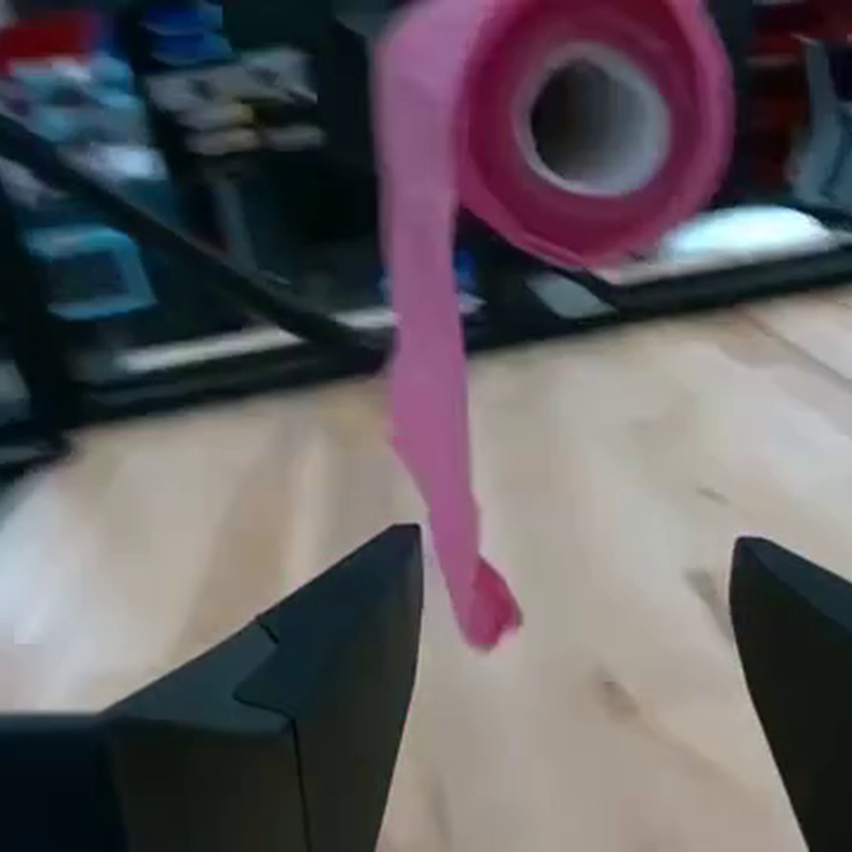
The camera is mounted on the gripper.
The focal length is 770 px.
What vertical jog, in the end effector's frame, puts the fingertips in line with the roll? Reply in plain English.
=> About 0.064 metres up.
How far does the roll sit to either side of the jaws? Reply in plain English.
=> Looks like 0.012 metres to the left.
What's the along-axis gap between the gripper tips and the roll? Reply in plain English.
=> Looks like 0.017 metres.
